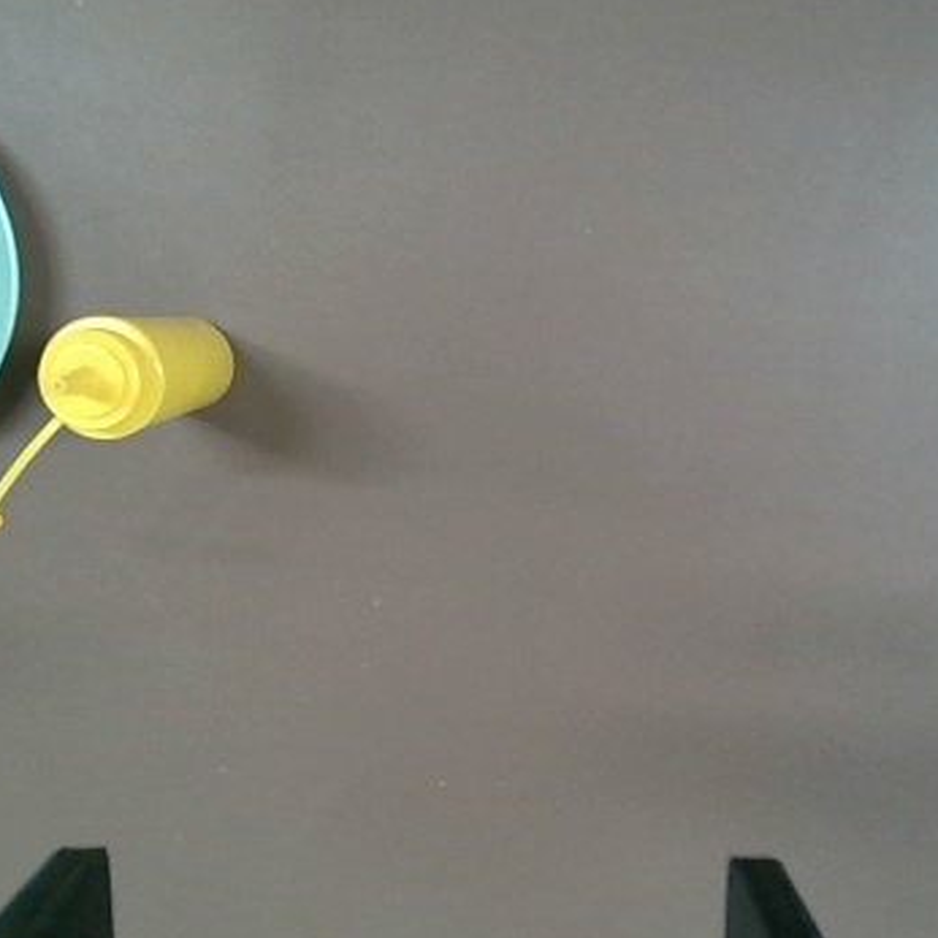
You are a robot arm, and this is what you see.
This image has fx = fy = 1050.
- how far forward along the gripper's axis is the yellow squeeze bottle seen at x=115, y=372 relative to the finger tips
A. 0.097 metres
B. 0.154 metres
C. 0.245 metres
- C
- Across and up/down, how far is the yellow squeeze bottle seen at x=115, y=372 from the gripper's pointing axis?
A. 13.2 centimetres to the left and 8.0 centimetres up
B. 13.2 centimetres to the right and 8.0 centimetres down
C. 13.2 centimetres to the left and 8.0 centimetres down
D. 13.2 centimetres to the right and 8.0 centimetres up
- A
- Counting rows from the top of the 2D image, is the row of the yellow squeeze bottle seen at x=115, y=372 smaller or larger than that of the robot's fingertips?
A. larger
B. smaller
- B
